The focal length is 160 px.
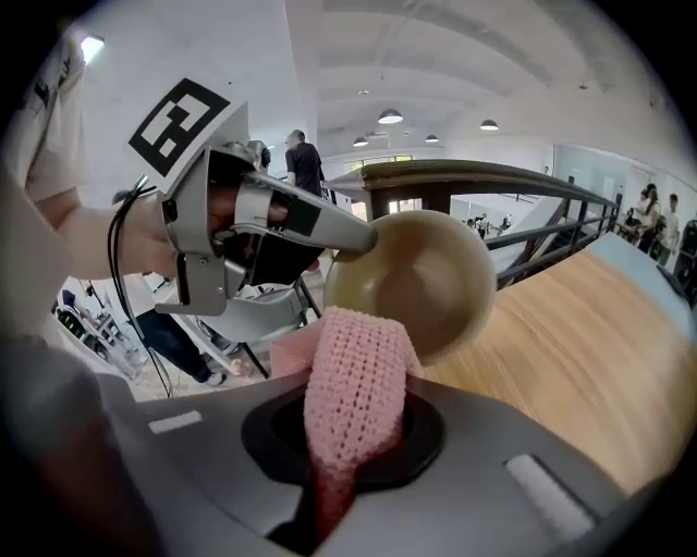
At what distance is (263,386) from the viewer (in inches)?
2.63

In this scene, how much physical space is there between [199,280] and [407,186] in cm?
35.4

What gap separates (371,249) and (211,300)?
5.33 inches

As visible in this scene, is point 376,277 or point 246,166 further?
point 376,277

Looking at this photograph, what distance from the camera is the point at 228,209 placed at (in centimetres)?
8.3

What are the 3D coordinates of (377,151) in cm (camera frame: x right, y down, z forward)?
(100.5, -463.3, 487.8)

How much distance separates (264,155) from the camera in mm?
109

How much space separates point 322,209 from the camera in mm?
99

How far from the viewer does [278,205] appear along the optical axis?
0.089 metres

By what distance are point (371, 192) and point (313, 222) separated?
0.246 meters

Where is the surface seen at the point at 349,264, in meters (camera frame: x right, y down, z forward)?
(0.000, -0.015, 0.144)

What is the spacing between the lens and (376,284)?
0.153 m

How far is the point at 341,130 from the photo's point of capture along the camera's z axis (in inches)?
168.82

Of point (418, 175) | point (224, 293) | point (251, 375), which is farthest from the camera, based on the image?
point (251, 375)

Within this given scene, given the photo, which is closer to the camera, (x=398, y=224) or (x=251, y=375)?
(x=398, y=224)

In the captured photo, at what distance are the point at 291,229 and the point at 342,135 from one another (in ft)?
21.498

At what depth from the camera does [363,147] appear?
4796mm

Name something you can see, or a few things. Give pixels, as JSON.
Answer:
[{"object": "soft cloth", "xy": [354, 381]}]
